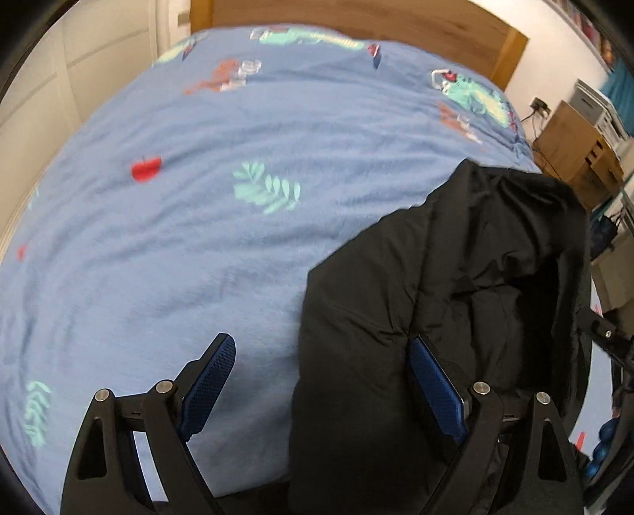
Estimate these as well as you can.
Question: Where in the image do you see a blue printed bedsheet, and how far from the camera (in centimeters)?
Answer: [197, 246], 19.6 cm

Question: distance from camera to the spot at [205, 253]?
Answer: 19.4 cm

